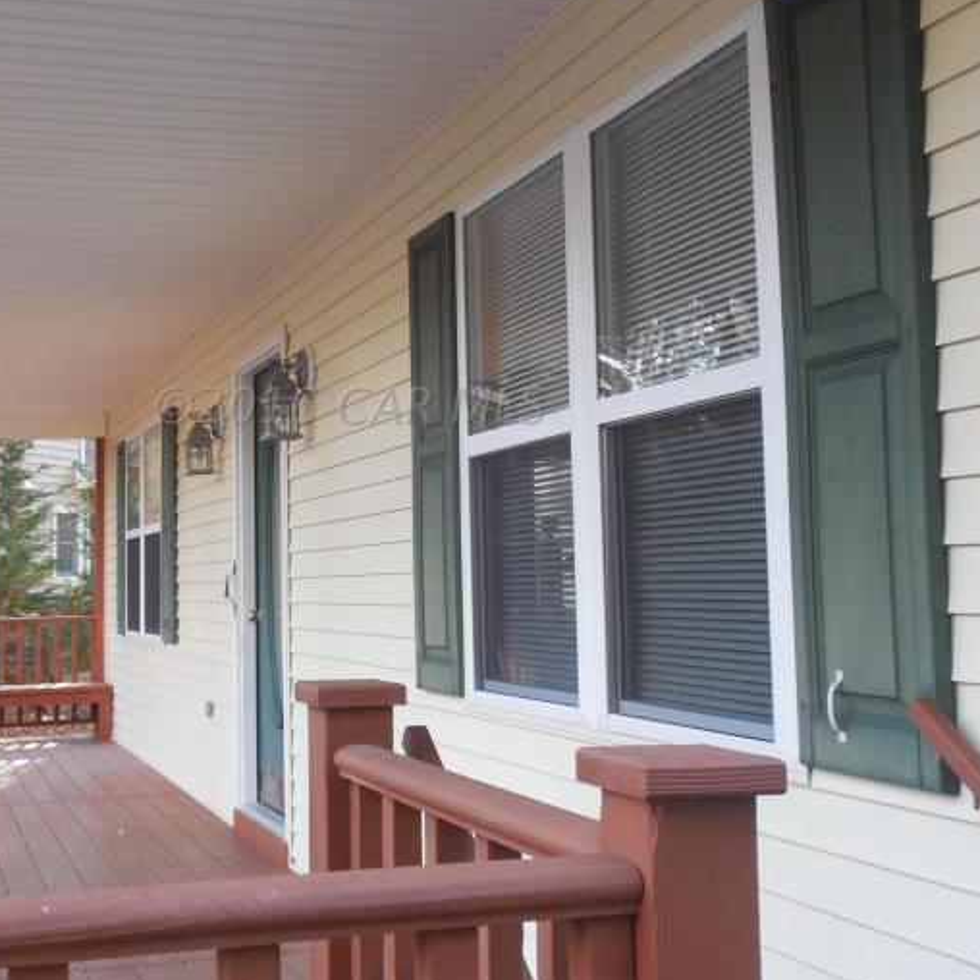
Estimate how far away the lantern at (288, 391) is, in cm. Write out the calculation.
Edges: (288, 353), (279, 443)
Physical size: about 35.3 cm
Size in the image = sqrt((288 - 279)^2 + (443 - 353)^2) = 90 px
Focal length: about 1430 px
Distance from the camera = focal length * physical size / size in the image = 1430 * 35.3 / 90 = 560.9 cm
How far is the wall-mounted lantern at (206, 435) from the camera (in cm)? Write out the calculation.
Edges: (212, 403), (199, 476)
Physical size: about 37.8 cm
Size in the image = sqrt((212 - 199)^2 + (476 - 403)^2) = 74 px
Distance from the camera = focal length * physical size / size in the image = 1430 * 37.8 / 74 = 730.5 cm
